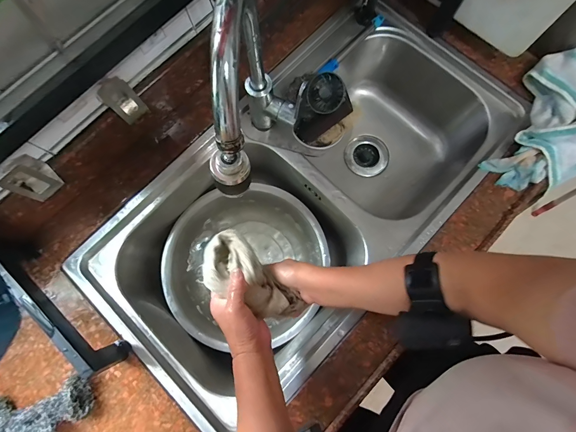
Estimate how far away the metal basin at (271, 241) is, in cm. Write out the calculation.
Opposite edges: (160, 264), (329, 264)
True size ≈ 37.6 cm
Size in pixels = 329 - 160 = 169 px
Focal length ≈ 290 px
Depth = focal length · true size / size in pixels = 290 · 37.6 / 169 = 64.5 cm
